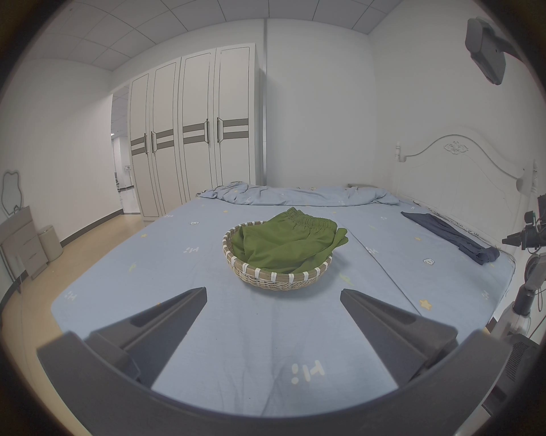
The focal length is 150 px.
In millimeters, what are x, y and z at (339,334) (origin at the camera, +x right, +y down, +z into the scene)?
(120, 209, 205)

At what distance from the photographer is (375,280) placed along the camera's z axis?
1.045ft

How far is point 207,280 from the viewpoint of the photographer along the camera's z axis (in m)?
0.330

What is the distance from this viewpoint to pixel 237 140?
4.171ft

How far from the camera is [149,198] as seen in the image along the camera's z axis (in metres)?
1.496

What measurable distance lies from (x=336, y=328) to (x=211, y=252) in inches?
15.69

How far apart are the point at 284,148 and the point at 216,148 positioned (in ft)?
2.856

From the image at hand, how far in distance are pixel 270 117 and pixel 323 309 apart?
1.990 metres

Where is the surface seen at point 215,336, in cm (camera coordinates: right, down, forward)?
(-10.1, 20.9, 20.3)

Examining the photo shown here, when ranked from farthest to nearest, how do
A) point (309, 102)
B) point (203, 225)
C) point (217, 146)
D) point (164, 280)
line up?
point (309, 102) > point (217, 146) > point (203, 225) > point (164, 280)

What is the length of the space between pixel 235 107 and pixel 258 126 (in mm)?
423

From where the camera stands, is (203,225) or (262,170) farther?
(262,170)

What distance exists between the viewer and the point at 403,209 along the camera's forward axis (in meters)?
0.885

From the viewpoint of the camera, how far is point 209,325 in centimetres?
22.3

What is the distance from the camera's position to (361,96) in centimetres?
142.6

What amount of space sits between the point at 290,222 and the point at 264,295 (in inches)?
8.36

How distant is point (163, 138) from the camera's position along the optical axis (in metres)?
1.228

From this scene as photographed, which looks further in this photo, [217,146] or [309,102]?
[309,102]

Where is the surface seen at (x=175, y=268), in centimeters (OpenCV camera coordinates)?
(-28.0, 14.4, 35.9)

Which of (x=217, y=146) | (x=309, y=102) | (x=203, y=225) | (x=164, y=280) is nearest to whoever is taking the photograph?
(x=164, y=280)

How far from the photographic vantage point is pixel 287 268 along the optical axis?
0.284 metres

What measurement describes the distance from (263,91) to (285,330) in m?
2.174

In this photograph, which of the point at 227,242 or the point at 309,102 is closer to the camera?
the point at 227,242
